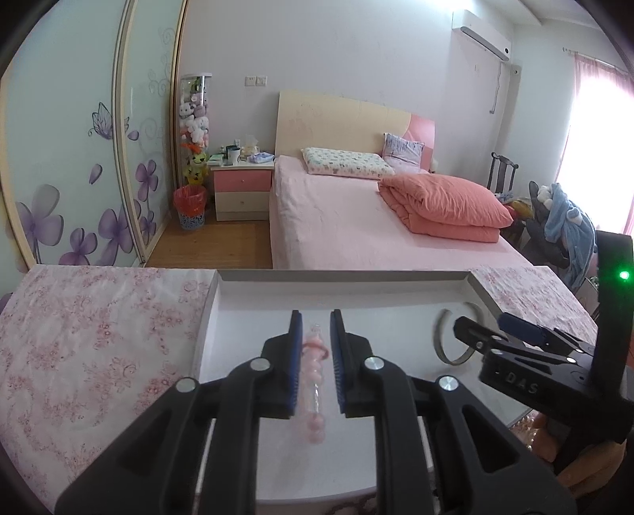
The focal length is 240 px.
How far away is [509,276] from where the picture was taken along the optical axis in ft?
1.185

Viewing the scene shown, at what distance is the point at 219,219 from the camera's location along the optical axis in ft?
5.870

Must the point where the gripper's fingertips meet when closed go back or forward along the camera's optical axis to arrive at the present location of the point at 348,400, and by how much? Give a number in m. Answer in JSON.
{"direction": "back", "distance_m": 0.070}

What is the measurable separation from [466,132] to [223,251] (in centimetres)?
266.6

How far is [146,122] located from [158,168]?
40.2cm

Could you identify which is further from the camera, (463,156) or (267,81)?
(463,156)

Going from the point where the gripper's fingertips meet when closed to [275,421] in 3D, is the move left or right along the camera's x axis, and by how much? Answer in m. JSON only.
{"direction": "left", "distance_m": 0.030}

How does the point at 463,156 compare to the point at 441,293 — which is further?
the point at 463,156

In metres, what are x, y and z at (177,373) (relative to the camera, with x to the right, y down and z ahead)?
(-0.118, 0.098, 0.166)

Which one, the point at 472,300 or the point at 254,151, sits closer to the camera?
the point at 472,300

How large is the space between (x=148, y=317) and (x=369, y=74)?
7.344ft

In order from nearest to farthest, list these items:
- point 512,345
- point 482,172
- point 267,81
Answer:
point 512,345
point 267,81
point 482,172

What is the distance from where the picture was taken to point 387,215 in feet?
4.034

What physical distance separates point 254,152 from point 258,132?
0.710ft

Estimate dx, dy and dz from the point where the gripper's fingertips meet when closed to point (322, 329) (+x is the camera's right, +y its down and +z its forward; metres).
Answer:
(0.006, 0.034, 0.101)

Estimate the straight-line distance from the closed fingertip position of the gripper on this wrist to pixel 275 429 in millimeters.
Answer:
96

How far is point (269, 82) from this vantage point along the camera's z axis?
1.537 meters

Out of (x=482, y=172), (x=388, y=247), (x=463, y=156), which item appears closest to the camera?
(x=388, y=247)

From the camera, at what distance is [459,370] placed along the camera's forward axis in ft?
0.646

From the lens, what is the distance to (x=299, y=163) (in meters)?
1.753

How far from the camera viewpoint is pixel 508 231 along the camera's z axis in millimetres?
1785

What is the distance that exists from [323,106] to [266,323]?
1945 mm

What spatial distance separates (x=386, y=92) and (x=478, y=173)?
5.144ft

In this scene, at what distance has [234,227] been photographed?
1.757 m

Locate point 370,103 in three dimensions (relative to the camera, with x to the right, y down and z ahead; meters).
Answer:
(0.461, -1.314, 1.723)

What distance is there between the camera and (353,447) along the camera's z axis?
138 millimetres

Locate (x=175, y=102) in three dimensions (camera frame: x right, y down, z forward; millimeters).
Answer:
(-1121, -1241, 1397)
